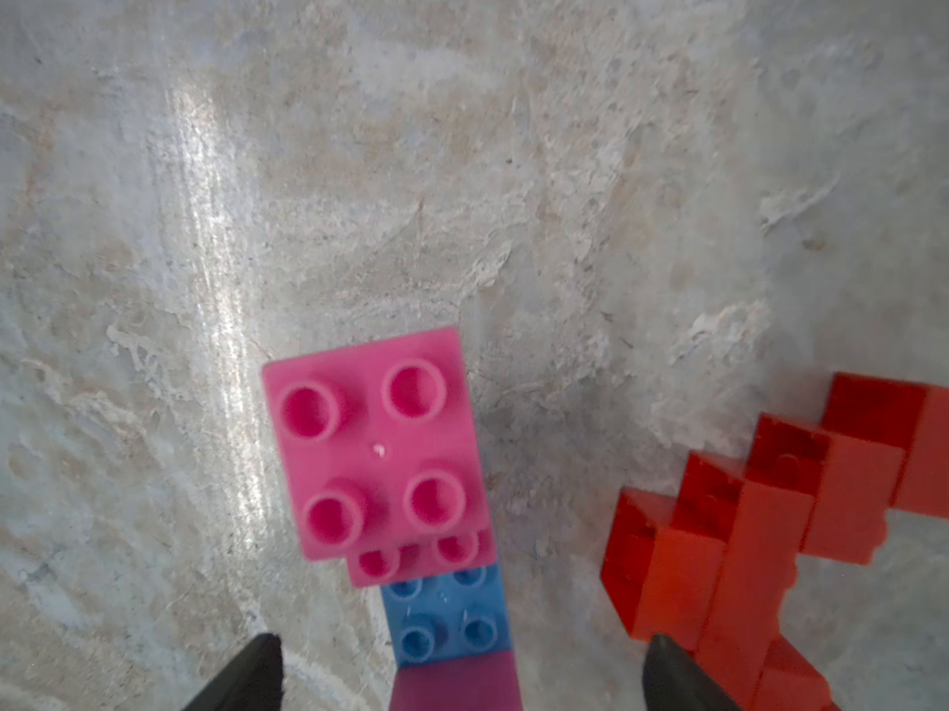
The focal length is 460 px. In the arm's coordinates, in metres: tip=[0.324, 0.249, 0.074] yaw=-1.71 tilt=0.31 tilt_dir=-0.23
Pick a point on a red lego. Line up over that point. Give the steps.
Red lego: pixel (939, 422)
Going straight down, the gripper lands at: (472, 600)
Gap right in the picture ~ 0.121 m
Gap up in the picture ~ 0.041 m
Picture right, in the arm's axes = (cos(yaw), sin(yaw)) = (cos(-1.71), sin(-1.71)) = (-0.139, -0.990)
Picture up, in the arm's axes = (-sin(yaw), cos(yaw)) = (0.990, -0.139)
Move = gap right * picture right + gap up * picture up = 0.121 * (-0.139, -0.990) + 0.041 * (0.990, -0.139) = (0.024, -0.125) m
Target = tip + move = (0.324, 0.249) + (0.024, -0.125) = (0.348, 0.124) m
Length of the move = sqrt(0.024**2 + (-0.125)**2) = 0.127 m
Lined up before moving (within 0.02 m)? 0.127 >= 0.02, so no
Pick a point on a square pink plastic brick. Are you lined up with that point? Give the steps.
Square pink plastic brick: pixel (370, 408)
Going straight down, the gripper lands at: (472, 600)
Gap right in the picture ~ -0.017 m
Gap up in the picture ~ 0.052 m
Picture right, in the arm's axes = (cos(yaw), sin(yaw)) = (cos(-1.71), sin(-1.71)) = (-0.139, -0.990)
Picture up, in the arm's axes = (-sin(yaw), cos(yaw)) = (0.990, -0.139)
Move = gap right * picture right + gap up * picture up = -0.017 * (-0.139, -0.990) + 0.052 * (0.990, -0.139) = (0.054, 0.010) m
Target = tip + move = (0.324, 0.249) + (0.054, 0.010) = (0.378, 0.259) m
Length of the move = sqrt(0.054**2 + 0.010**2) = 0.055 m
Lined up (within 0.02 m)? 0.055 >= 0.02, so no
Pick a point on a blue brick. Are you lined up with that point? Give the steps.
Blue brick: pixel (446, 614)
Going straight down, the gripper lands at: (472, 600)
Gap right in the picture ~ -0.006 m
Gap up in the picture ~ -0.005 m
Picture right, in the arm's axes = (cos(yaw), sin(yaw)) = (cos(-1.71), sin(-1.71)) = (-0.139, -0.990)
Picture up, in the arm's axes = (-sin(yaw), cos(yaw)) = (0.990, -0.139)
Move = gap right * picture right + gap up * picture up = -0.006 * (-0.139, -0.990) + (-0.005) * (0.990, -0.139) = (-0.004, 0.007) m
Target = tip + move = (0.324, 0.249) + (-0.004, 0.007) = (0.320, 0.256) m
Length of the move = sqrt((-0.004)**2 + 0.007**2) = 0.008 m
Lined up (within 0.02 m)? 0.008 < 0.02, so yes
